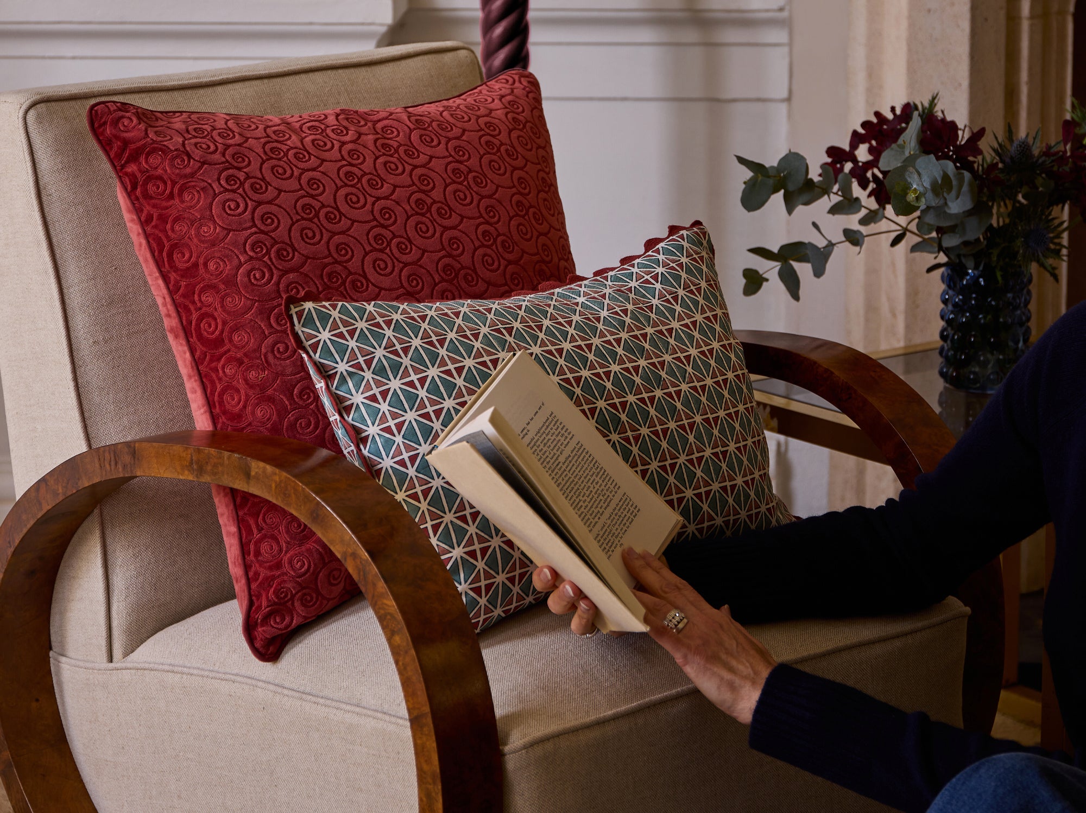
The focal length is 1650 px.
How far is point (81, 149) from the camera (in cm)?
136.2
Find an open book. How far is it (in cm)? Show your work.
Pixel: (555, 485)
Endpoints: (477, 394), (646, 628)
Size in pixels = √((646 - 477)² + (628 - 394)²) = 289 px
True size ≈ 19.0 cm
Depth = focal length × true size / size in pixels = 1650 × 19.0 / 289 = 108.5 cm
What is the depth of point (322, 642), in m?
1.25
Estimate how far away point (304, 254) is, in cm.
131.3
